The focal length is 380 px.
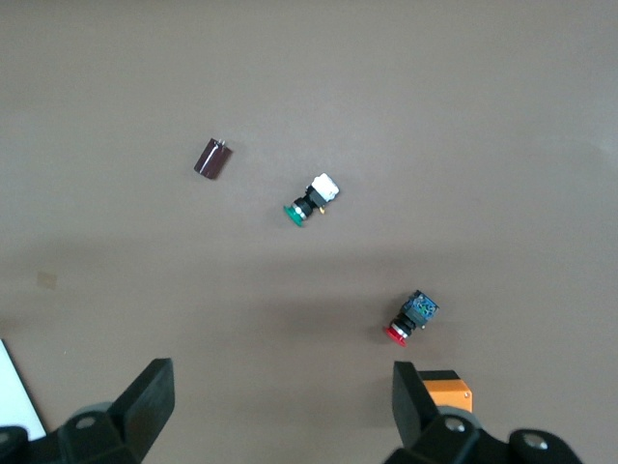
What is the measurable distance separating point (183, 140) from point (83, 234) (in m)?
0.209

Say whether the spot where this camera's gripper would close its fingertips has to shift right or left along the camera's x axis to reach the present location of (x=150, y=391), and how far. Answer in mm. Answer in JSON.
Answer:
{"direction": "left", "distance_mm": 45}

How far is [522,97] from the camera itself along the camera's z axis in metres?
0.521

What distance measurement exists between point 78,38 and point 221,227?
1.112ft

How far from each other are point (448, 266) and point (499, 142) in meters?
0.190

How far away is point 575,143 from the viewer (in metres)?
0.525

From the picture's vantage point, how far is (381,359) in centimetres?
56.2

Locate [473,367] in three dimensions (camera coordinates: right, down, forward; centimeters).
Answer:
(24.4, 20.2, 55.9)

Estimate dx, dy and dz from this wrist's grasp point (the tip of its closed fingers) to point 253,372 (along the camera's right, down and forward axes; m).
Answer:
(-0.078, 0.153, 0.407)

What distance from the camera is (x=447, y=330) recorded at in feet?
1.822

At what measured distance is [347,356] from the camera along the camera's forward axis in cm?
56.4

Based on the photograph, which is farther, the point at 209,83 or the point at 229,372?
the point at 229,372

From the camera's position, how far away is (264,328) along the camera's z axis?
1.849ft

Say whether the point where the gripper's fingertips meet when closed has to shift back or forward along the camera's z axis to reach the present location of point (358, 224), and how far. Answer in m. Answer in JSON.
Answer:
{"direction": "forward", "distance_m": 0.381}

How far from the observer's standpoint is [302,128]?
0.534 metres

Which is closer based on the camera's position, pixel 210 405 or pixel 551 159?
pixel 551 159

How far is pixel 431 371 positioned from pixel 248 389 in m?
0.279

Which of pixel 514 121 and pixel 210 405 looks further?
pixel 210 405

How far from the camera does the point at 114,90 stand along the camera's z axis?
53.7cm

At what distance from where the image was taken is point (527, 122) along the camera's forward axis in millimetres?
524

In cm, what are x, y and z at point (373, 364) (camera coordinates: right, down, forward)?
(9.3, 19.8, 56.4)

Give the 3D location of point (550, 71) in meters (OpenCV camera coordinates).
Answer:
(0.334, -0.227, 0.517)

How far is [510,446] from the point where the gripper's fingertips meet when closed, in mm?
92

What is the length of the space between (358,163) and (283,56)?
0.185m

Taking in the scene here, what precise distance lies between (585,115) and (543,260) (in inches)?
8.35
